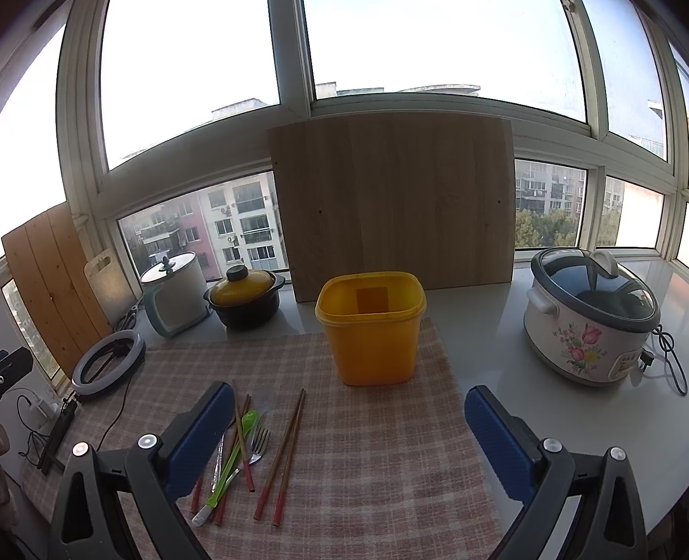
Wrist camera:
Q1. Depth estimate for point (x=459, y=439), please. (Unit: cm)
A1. ~29.4 cm

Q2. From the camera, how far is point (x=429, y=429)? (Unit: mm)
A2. ~320 mm

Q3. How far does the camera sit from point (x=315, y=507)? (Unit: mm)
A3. ~239 mm

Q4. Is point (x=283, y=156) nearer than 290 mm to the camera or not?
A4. no

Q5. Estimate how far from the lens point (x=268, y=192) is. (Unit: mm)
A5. ~696 mm

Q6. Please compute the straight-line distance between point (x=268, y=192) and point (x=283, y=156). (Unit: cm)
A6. ~17.0 cm

